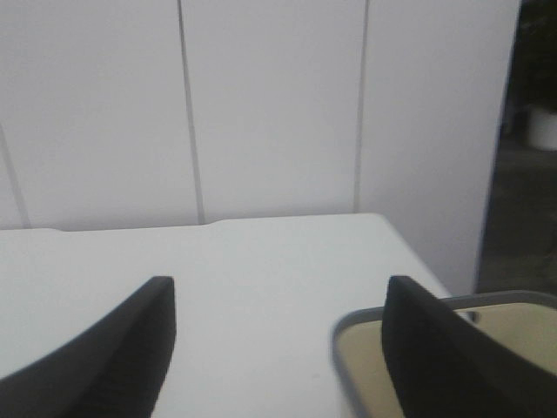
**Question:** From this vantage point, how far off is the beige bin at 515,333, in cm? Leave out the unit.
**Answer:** 45.7

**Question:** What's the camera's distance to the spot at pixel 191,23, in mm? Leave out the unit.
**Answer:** 844

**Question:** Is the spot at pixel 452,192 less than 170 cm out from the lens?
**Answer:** Yes

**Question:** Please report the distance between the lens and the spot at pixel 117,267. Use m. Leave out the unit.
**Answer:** 0.791

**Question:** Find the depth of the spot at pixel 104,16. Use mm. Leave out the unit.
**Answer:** 824

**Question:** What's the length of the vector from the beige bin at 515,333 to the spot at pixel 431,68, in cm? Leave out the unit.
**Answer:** 65.1

